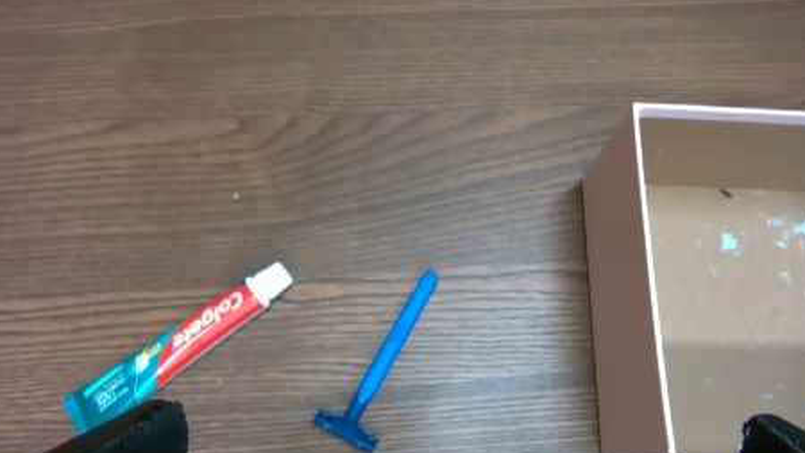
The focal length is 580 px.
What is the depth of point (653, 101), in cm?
44.5
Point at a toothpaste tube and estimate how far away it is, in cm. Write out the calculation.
Pixel: (145, 371)
Edge pixels: (72, 420), (290, 277)
Apparent span = √((290 − 72)² + (420 − 277)²) = 261 px
Real span ≈ 14.7 cm
Distance from the camera = focal length × real span ÷ apparent span = 580 × 14.7 ÷ 261 = 32.7 cm
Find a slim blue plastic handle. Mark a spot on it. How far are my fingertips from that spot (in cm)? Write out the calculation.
Where the fingertips would meet: pixel (454, 434), depth ≈ 9.5 cm
Slim blue plastic handle: pixel (415, 305), depth ≈ 36.4 cm
Ahead = object depth − fingertip depth = 36.4 − 9.5 = 26.9 cm
Right of the fingertips ≈ -2.7 cm
Down from the fingertips ≈ 1.4 cm
Total distance = √(ahead² + right² + down²) = √(26.9² + (-2.7)² + 1.4²) = 27.1 cm
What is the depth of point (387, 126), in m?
0.420
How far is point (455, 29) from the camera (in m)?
0.455
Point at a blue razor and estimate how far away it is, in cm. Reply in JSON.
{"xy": [344, 425], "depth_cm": 34.1}
